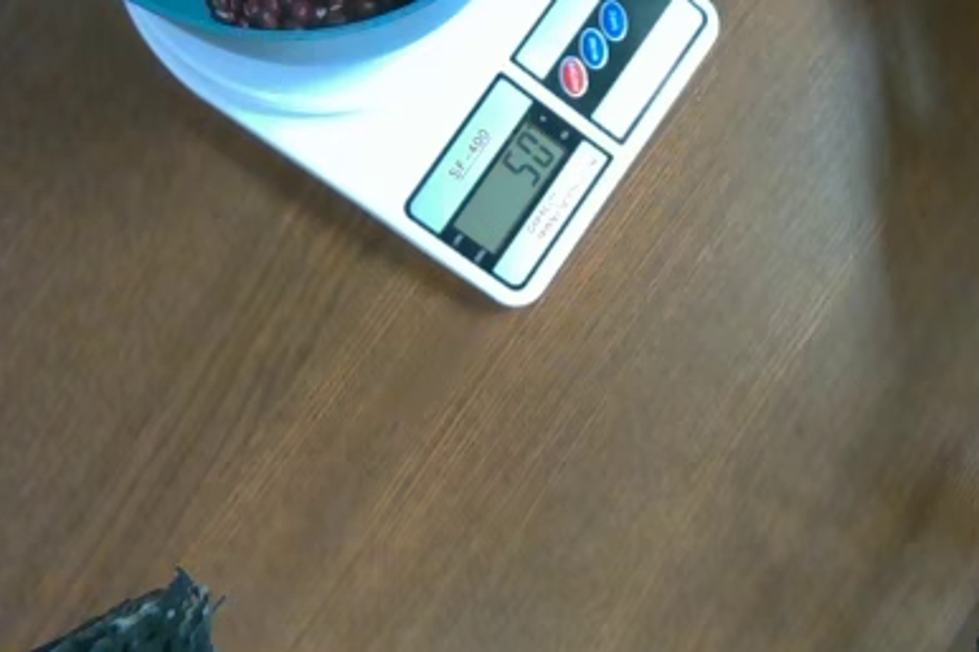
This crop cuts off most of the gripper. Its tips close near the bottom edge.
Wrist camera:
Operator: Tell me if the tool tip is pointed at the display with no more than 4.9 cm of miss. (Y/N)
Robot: Y
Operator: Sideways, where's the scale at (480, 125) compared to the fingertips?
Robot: Relative to the jaws, the side-to-side position of the scale is 4.9 cm to the left.
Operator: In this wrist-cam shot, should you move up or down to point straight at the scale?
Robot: In this camera frame, the fingers aim at the scale once they move up.
